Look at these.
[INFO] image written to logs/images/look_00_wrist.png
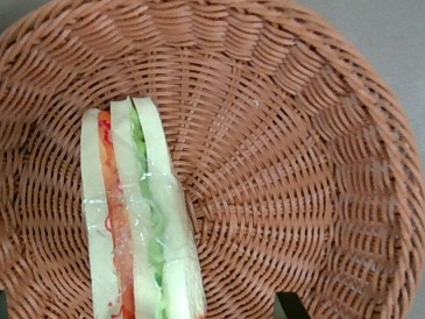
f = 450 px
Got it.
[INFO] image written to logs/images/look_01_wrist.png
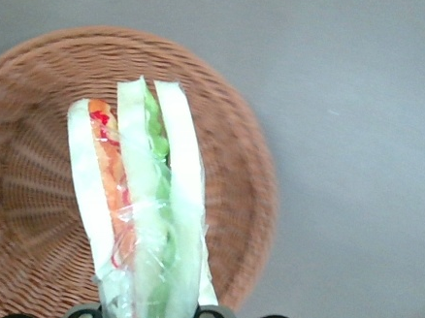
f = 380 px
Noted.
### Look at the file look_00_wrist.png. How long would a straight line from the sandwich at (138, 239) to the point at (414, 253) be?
15.7 cm.

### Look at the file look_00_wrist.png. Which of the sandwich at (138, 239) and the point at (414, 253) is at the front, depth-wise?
The sandwich at (138, 239).

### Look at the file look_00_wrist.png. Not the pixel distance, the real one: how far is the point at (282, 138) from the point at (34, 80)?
15.9 cm.

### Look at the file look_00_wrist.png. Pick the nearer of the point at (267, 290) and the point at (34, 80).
The point at (34, 80).

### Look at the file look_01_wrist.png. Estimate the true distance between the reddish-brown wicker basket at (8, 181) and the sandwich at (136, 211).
27.6 cm.

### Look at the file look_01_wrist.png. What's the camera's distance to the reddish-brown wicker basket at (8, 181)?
34.7 cm.

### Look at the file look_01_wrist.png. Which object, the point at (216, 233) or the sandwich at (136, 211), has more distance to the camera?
The point at (216, 233).

